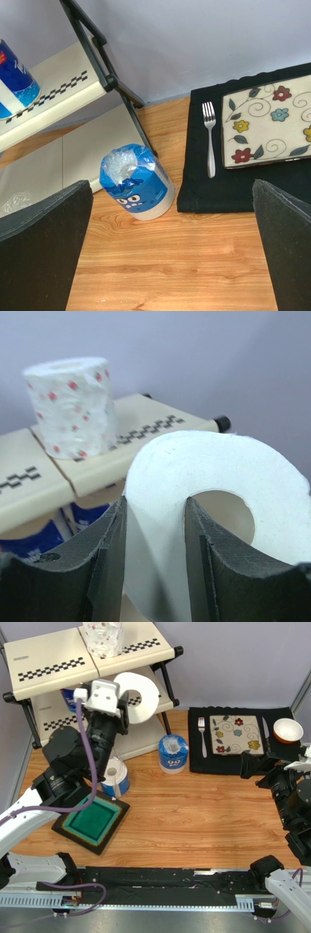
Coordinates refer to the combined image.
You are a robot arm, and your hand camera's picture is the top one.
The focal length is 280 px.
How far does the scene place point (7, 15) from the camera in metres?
0.665

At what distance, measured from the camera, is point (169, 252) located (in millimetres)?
498

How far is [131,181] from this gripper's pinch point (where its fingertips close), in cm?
33.0

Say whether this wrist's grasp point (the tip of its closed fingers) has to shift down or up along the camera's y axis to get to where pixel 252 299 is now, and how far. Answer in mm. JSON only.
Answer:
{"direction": "down", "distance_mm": 195}

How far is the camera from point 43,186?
0.723 m

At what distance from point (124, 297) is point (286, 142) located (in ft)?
1.327

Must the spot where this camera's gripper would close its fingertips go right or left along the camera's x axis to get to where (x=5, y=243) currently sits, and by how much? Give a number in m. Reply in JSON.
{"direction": "left", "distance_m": 0.050}

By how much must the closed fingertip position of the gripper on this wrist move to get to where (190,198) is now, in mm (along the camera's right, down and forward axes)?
(58, 62, 366)

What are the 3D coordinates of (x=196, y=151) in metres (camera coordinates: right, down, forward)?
(0.089, -0.010, 0.599)

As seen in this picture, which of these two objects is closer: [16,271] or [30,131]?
[16,271]

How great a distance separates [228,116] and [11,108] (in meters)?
0.437

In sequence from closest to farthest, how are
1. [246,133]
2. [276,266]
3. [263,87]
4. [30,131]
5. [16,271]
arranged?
[16,271]
[276,266]
[30,131]
[246,133]
[263,87]

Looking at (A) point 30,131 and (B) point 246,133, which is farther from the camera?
(B) point 246,133

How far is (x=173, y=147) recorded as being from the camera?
64.5 centimetres

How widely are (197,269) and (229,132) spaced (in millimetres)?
276

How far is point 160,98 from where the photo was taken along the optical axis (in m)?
0.781

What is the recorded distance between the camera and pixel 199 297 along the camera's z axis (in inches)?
17.05

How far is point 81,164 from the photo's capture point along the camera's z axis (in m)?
0.711

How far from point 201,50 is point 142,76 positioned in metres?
0.169

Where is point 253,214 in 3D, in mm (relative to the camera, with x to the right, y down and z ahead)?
(171, 103, 472)

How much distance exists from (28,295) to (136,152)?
1.418 feet

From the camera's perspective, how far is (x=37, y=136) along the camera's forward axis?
935 millimetres

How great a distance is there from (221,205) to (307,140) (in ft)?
0.653

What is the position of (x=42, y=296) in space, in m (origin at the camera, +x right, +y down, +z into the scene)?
(-0.039, 0.049, 0.099)

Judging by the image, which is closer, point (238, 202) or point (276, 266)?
point (276, 266)

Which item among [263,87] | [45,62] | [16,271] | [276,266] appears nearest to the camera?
[16,271]

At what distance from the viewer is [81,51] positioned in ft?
2.019
